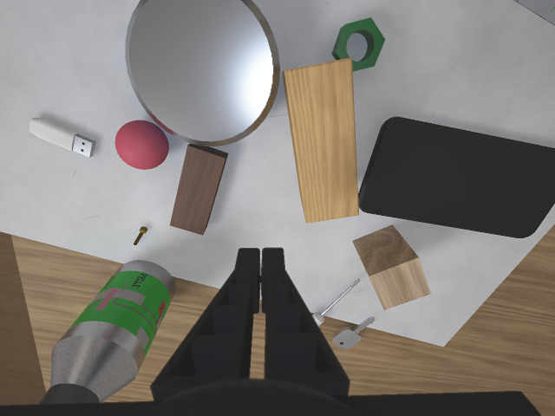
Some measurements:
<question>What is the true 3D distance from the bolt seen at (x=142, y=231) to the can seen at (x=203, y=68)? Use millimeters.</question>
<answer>It's about 142 mm.</answer>
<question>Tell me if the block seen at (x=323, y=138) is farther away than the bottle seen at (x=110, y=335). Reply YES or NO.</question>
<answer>NO</answer>
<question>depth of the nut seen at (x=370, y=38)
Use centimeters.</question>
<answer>About 16.4 cm from the camera.</answer>
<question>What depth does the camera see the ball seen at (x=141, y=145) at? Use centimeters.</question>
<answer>It's about 16.8 cm away.</answer>
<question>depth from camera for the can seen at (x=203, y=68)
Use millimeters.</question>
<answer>147 mm, roughly.</answer>
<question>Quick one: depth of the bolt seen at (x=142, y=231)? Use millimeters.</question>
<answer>Approximately 224 mm.</answer>
